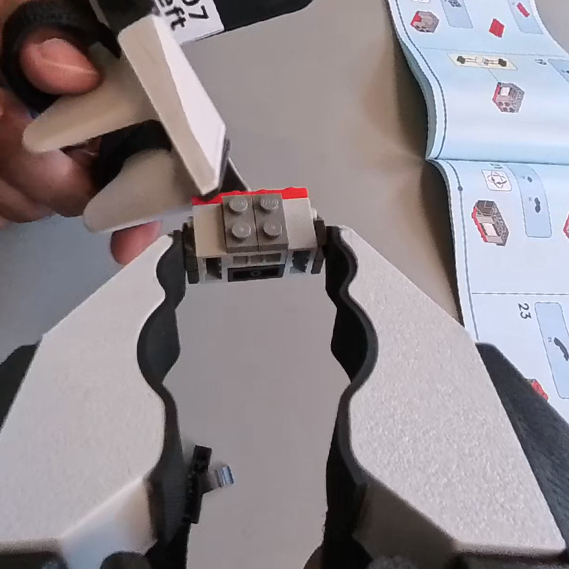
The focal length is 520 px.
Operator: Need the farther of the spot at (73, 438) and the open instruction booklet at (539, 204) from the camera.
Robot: The open instruction booklet at (539, 204).
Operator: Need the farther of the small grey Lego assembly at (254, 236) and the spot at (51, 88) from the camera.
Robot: The spot at (51, 88).
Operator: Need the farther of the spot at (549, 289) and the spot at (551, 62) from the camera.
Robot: The spot at (551, 62).
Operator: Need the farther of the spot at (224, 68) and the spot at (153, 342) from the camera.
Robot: The spot at (224, 68).
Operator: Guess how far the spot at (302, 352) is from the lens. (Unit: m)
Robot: Approximately 0.272 metres.
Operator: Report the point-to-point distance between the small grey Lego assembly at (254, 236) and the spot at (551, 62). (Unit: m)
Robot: Approximately 0.345 metres.
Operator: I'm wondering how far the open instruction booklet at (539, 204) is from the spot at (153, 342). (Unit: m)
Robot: Approximately 0.293 metres.
